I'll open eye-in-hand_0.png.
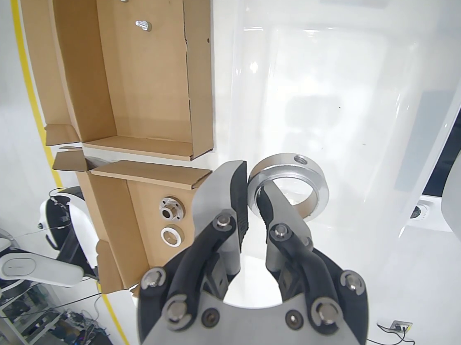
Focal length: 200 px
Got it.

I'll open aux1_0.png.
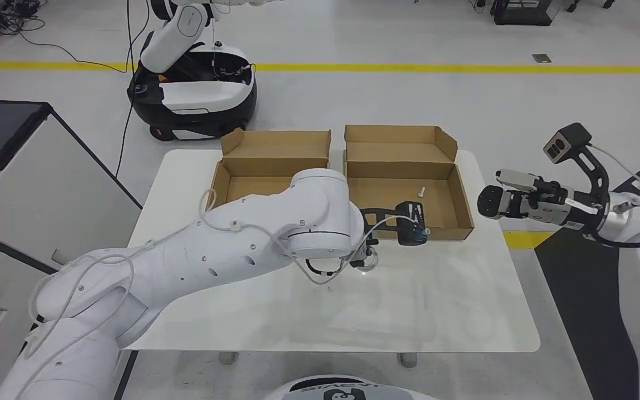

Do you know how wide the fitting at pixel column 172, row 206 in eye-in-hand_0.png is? 4.6 cm
